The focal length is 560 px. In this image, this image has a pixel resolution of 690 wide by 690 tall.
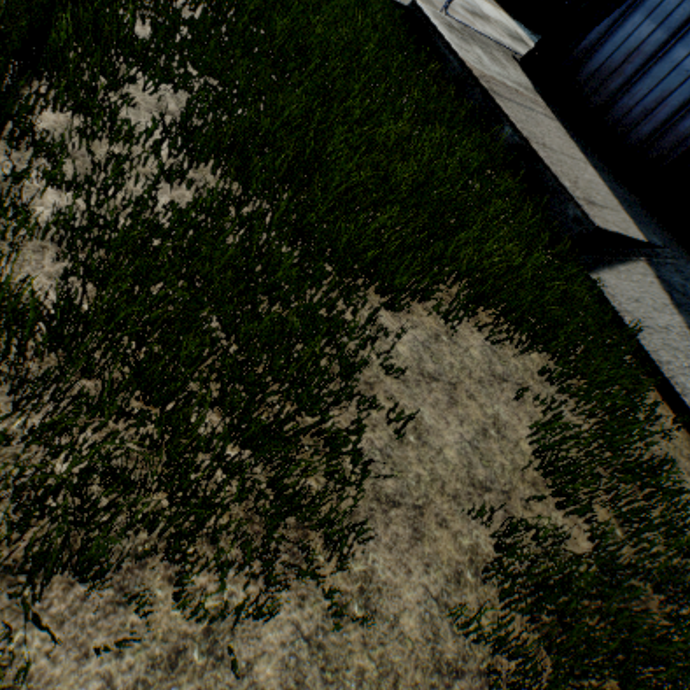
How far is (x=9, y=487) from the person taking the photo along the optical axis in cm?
261

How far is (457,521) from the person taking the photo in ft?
14.3

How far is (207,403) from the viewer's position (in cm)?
333

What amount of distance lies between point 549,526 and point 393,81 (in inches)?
269

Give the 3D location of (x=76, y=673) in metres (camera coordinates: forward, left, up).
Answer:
(2.55, 1.17, -1.40)

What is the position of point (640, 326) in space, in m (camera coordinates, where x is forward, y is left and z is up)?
(7.58, -3.81, 0.29)

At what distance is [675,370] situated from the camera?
7.75 m

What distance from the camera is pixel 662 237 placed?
9930 mm

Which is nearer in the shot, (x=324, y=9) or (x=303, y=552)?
(x=303, y=552)

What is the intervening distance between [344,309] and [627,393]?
163 inches

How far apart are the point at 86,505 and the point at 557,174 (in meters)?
8.35

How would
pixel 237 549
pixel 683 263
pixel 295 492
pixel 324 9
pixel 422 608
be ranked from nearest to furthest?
1. pixel 237 549
2. pixel 295 492
3. pixel 422 608
4. pixel 324 9
5. pixel 683 263

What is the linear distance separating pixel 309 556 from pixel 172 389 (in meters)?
1.28

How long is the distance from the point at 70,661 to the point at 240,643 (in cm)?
81

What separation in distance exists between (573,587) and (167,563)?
297 cm

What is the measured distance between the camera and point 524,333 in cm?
651

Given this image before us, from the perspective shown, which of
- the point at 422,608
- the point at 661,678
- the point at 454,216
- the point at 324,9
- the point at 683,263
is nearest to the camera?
the point at 422,608

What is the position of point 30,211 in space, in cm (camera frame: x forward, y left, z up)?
(354, 211, 90)

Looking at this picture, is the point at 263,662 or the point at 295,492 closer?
the point at 263,662

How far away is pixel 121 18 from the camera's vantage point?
214 inches

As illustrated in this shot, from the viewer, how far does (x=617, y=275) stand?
8.60 m

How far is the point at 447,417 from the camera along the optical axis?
496cm

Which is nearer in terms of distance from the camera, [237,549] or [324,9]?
[237,549]
